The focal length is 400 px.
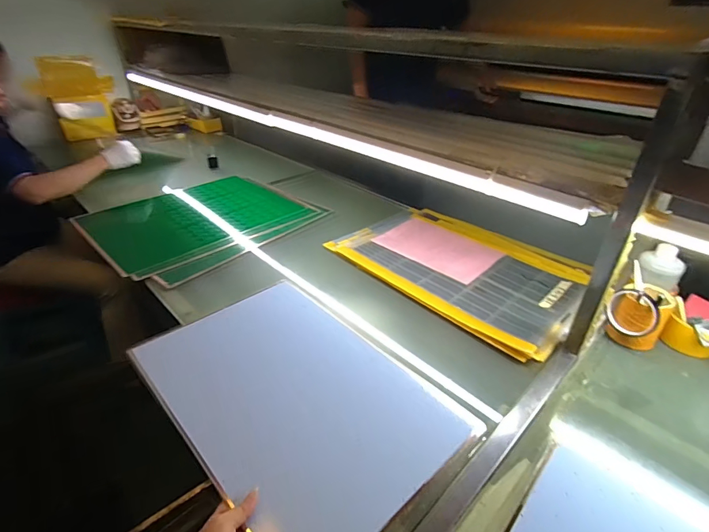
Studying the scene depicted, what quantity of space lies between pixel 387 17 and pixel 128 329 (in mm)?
1585

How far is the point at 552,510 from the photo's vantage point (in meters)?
0.520

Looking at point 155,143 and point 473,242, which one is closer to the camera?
point 473,242

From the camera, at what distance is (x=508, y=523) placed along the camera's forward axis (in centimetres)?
50.7

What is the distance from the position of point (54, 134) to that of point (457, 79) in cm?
177.2

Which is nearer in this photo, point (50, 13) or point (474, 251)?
point (474, 251)

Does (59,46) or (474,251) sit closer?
(474,251)

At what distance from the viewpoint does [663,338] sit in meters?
0.805

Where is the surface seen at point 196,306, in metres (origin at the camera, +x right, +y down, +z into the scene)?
(-0.334, 0.085, 0.838)

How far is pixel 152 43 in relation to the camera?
1781 millimetres

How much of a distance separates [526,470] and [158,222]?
1285 millimetres

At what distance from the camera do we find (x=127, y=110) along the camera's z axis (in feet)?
6.271

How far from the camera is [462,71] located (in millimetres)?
1696

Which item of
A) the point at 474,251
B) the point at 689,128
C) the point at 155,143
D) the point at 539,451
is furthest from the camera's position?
the point at 155,143

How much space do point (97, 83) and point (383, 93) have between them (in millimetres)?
1356

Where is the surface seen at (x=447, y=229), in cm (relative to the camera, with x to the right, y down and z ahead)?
(27.1, -10.8, 116.5)

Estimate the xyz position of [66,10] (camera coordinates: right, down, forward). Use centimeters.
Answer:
(-125.5, -111.6, 170.1)

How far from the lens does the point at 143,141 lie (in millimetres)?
1971

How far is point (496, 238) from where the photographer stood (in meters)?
1.134

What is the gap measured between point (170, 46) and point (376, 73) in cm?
98.5

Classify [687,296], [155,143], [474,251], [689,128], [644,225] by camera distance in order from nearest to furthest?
[689,128], [687,296], [474,251], [644,225], [155,143]

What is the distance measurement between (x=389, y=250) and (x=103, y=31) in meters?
1.767

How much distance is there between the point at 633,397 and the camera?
681 millimetres
